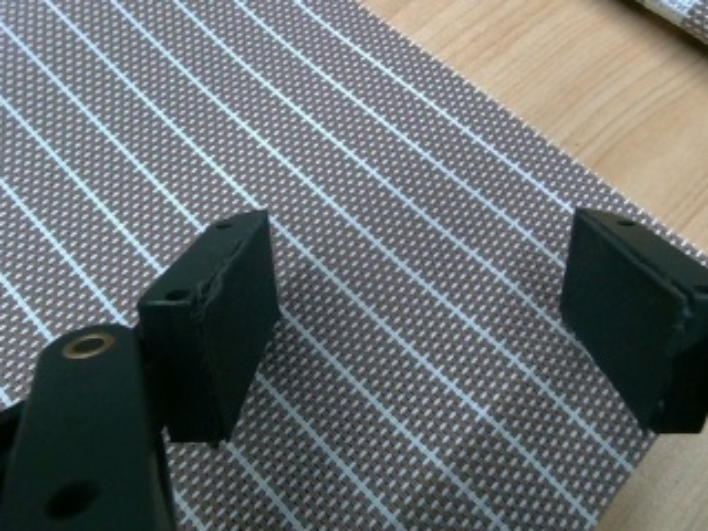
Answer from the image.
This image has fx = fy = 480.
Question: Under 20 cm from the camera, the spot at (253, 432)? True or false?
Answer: true

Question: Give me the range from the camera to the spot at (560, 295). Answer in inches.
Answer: about 4.1 in

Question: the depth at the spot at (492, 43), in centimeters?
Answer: about 13.5 cm

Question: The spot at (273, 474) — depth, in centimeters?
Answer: about 9.7 cm

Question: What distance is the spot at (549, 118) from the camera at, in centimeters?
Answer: about 12.4 cm

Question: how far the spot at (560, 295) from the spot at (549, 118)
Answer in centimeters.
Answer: about 5.0 cm

